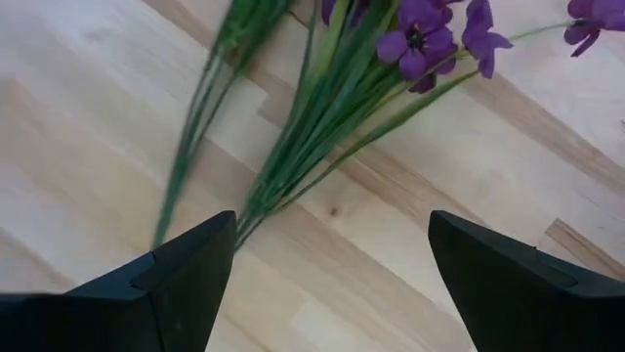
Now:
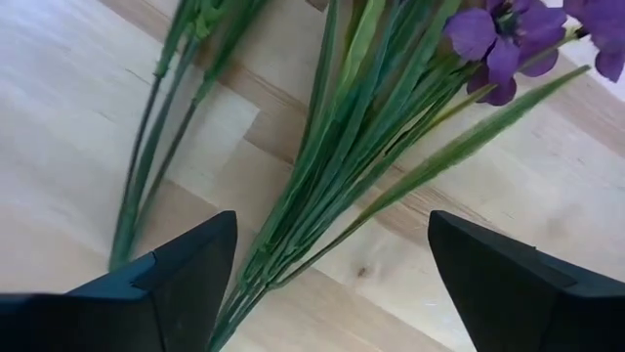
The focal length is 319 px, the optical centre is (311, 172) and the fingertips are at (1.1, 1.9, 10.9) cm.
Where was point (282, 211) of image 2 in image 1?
[275, 157]
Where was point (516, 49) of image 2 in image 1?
[422, 56]
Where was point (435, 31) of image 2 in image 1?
[373, 42]
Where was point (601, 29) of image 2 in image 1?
[474, 45]
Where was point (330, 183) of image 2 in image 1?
[307, 139]
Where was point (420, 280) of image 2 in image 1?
[376, 221]
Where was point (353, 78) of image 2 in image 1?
[324, 73]
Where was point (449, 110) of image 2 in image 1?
[390, 96]
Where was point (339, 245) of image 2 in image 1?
[315, 186]
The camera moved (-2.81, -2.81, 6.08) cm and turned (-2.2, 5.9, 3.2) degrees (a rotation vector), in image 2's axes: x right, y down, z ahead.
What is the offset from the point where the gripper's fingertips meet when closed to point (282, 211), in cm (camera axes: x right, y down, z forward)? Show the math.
Same point in image 1: (275, 157)
Lens distortion: small
Corrected for the turn = (275, 157) rotated by (2.2, -5.9, -3.2) degrees = (240, 147)
Shift in y = 147 - 211 = -64 px
Pixels from centre = 147 - 172 = -25 px
Depth = (focal length * move down - pixels from centre * move ahead) / shift = (319 * (-2.81) - (-25) * 6.08) / (-64) = (-896.39 - (-152)) / (-64) = -744.39 / (-64) = 11.6 cm
Right of the camera = (x - centre x) * depth / focal length = (282 - 311) * 11.6 / 319 = -1.1 cm
Down from the camera = (y - centre y) * depth / focal length = (211 - 172) * 11.6 / 319 = 1.4 cm
From the fingertips = (right, down, depth) - fingertips = (-1.1, 1.4, 11.6) - (1.1, 1.9, 10.9) = (-2.2, -0.5, 0.7) cm
Between the fingers? maybe
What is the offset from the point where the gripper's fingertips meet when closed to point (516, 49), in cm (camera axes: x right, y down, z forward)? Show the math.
Same point in image 1: (422, 56)
Lens distortion: small
Corrected for the turn = (422, 56) rotated by (2.2, -5.9, -3.2) degrees = (381, 40)
Shift in x = 381 - 516 = -135 px
Pixels from centre = 381 - 311 = 70 px
Depth = (focal length * move right - pixels from centre * move ahead) / shift = (319 * (-2.81) - 70 * 6.08) / (-135) = (-896.39 - 425.6) / (-135) = -1321.99 / (-135) = 9.8 cm
Right of the camera = (x - centre x) * depth / focal length = (516 - 311) * 9.8 / 319 = 6.3 cm
Down from the camera = (y - centre y) * depth / focal length = (49 - 172) * 9.8 / 319 = -3.8 cm
From the fingertips = (right, down, depth) - fingertips = (6.3, -3.8, 9.8) - (1.1, 1.9, 10.9) = (5.2, -5.7, -1.1) cm
Between the fingers? no
